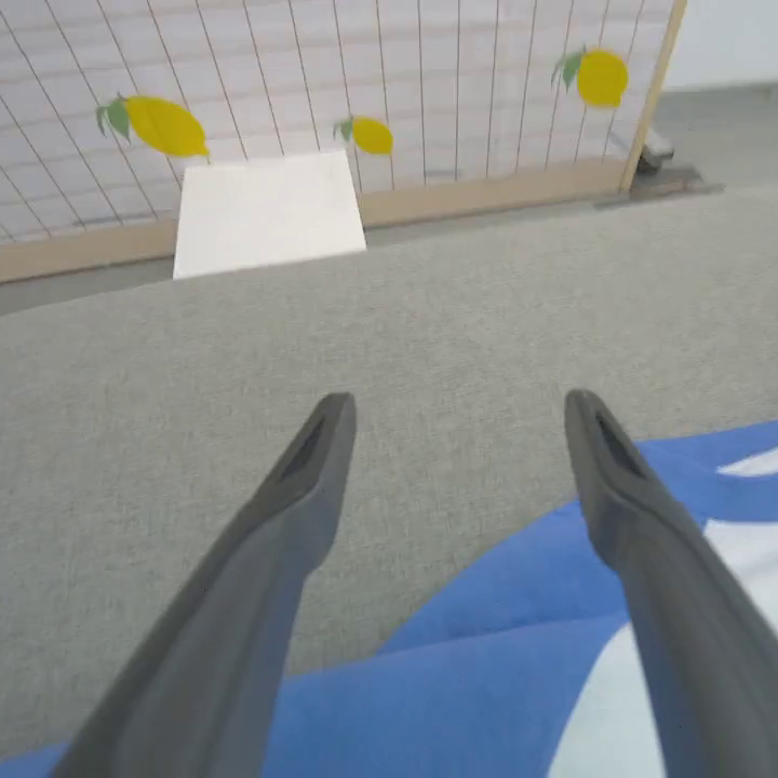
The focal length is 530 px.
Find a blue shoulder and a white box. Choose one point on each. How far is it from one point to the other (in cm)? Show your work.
Blue shoulder: pixel (506, 584), depth ≈ 18.0 cm
White box: pixel (269, 210), depth ≈ 67.0 cm
Difference across the image ≈ 36.1 cm
Depth difference = 67.0 - 18.0 = 49.0 cm
Total distance = √(difference across the image² + depth difference²) = √(36.1² + 49.0²) = 60.9 cm
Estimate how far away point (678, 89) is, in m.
1.00
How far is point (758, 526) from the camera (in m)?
0.19
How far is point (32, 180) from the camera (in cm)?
68.0
